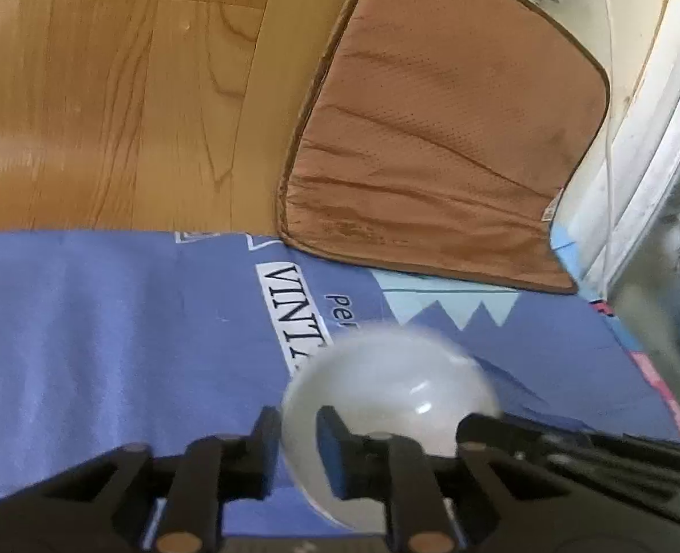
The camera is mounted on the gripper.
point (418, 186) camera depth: 43.5 cm
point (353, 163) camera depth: 40.0 cm
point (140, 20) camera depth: 27.1 cm
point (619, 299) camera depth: 57.1 cm
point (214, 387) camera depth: 21.7 cm
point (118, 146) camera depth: 32.8 cm
